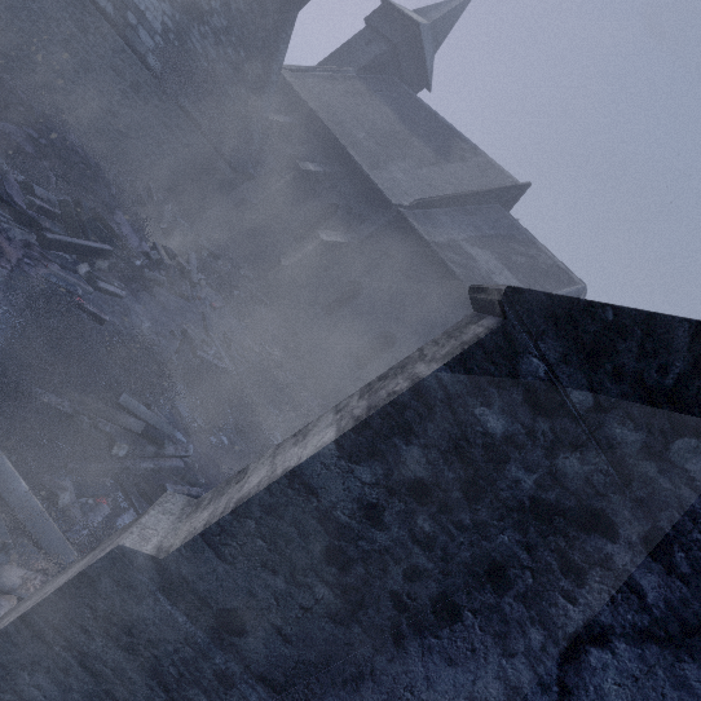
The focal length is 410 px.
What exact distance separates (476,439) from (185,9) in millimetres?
15820

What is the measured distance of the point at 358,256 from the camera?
17831 millimetres

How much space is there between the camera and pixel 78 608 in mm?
2375

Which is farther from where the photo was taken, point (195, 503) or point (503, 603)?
point (195, 503)

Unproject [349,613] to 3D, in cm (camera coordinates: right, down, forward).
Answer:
(-1, 155, 242)

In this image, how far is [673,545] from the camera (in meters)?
2.12

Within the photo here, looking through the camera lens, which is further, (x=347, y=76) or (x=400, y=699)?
(x=347, y=76)

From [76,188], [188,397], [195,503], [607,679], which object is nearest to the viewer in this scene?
[607,679]

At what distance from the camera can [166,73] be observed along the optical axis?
11.6 m

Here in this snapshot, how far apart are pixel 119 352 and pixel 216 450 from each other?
2.69 m

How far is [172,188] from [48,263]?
354 inches

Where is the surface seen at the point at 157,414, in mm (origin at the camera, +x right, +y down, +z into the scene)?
(-3312, 1101, 7005)

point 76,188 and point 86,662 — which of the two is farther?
point 76,188

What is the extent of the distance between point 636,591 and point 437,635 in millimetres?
1061

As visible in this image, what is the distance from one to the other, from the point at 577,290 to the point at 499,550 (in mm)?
17512

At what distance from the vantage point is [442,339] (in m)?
2.56

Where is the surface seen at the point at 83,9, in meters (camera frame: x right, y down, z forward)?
(-6.62, -8.42, 10.23)

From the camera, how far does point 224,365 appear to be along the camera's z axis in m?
10.4

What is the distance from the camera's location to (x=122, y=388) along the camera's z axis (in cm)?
643

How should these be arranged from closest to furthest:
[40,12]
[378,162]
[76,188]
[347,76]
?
[76,188] < [40,12] < [378,162] < [347,76]

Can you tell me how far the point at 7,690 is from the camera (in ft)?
8.16

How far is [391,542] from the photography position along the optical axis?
7.56 feet

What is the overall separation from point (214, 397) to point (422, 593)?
7140mm
